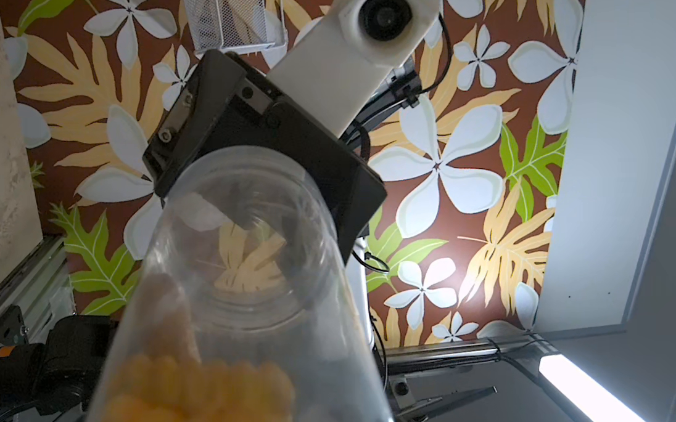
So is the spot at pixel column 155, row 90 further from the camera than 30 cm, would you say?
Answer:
Yes
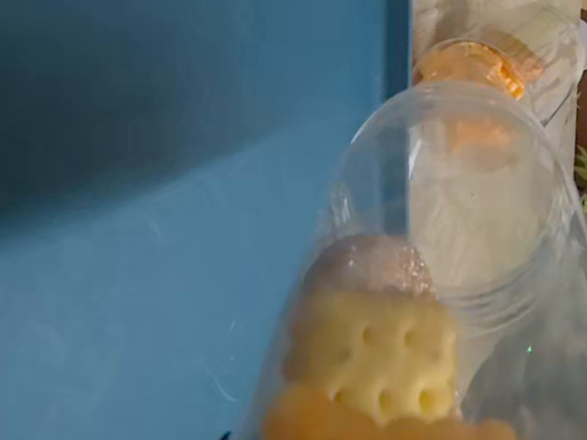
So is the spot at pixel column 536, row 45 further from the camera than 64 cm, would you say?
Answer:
No
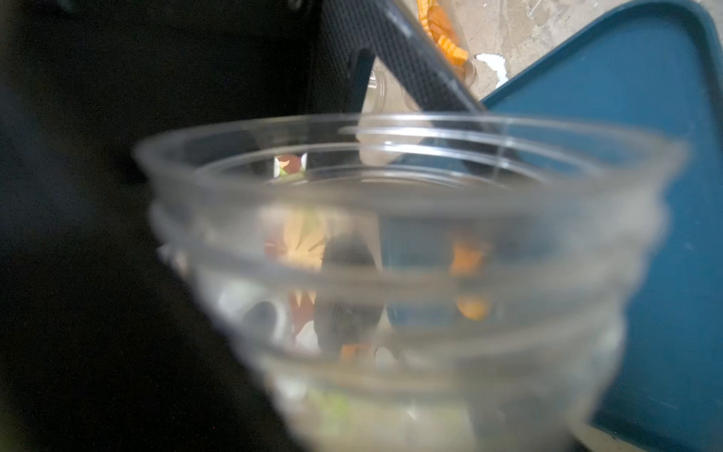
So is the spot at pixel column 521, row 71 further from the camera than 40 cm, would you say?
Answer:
No
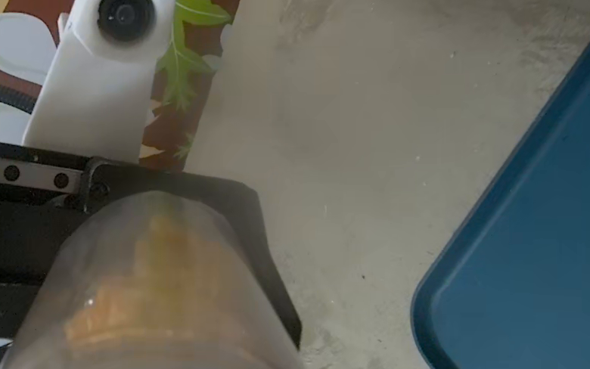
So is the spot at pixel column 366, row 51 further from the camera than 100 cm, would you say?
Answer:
No
